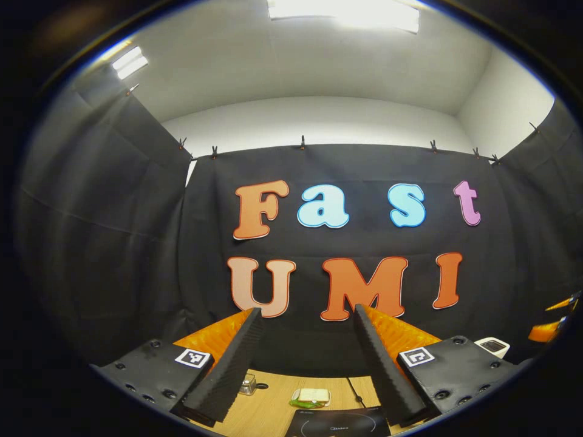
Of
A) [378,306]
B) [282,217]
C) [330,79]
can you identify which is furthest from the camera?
[330,79]

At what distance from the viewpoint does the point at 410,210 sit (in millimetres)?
710

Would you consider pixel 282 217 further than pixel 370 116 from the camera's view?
No

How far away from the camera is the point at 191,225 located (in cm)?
84.5

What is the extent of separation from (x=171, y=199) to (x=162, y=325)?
659mm

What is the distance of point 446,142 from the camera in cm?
131.2

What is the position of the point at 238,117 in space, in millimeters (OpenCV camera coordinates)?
(-578, -1222, 1764)

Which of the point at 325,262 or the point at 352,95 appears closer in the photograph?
the point at 325,262

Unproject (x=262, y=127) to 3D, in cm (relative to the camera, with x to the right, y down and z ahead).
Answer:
(-29.7, -100.1, 167.5)

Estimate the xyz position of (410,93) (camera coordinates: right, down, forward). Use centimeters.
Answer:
(125.9, -155.7, 138.1)

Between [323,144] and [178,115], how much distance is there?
234.1cm

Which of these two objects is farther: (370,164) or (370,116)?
(370,116)

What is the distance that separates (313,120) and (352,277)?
5.350 feet

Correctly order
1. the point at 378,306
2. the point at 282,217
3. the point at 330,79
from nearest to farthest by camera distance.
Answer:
1. the point at 378,306
2. the point at 282,217
3. the point at 330,79

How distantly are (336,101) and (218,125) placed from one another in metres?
1.293

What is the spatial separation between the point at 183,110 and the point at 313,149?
218.7 cm

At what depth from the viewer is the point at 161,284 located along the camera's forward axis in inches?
25.20

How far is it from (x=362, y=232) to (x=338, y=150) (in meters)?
0.481

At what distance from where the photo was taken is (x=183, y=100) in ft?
5.510

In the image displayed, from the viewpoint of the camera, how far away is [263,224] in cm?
81.2

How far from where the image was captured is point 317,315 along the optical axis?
661 mm

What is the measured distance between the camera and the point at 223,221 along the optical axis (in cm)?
86.6

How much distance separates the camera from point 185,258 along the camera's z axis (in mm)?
791
